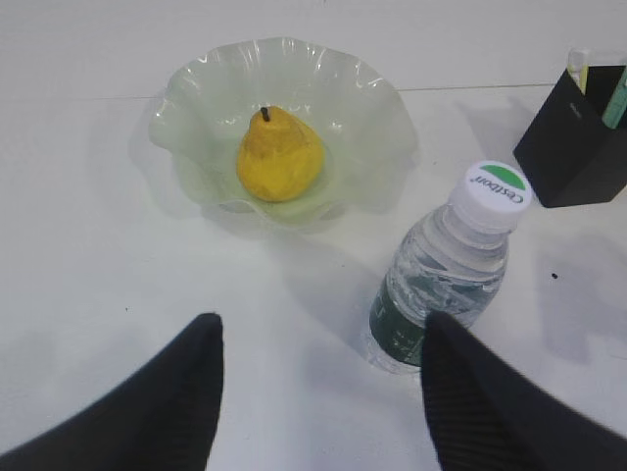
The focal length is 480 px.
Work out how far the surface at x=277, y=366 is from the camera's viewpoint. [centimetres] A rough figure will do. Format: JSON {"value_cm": 34}
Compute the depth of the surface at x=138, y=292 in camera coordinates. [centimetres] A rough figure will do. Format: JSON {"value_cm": 36}
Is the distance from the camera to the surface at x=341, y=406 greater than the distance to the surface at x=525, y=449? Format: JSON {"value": true}
